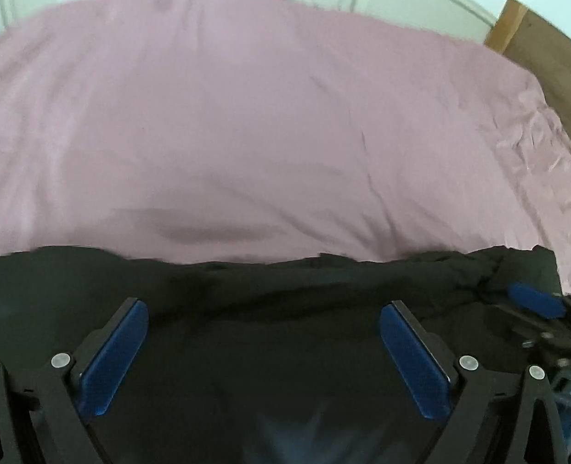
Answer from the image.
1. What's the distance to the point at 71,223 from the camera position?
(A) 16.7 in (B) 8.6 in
(B)
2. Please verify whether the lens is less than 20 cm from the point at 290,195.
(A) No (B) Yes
(A)
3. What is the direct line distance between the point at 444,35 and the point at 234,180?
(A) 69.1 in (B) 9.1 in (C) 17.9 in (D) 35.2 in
(D)
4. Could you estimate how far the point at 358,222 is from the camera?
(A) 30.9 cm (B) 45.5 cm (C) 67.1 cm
(A)
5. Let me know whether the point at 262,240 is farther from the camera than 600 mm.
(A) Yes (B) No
(B)
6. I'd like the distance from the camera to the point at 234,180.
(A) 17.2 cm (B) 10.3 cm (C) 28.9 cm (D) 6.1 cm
(C)
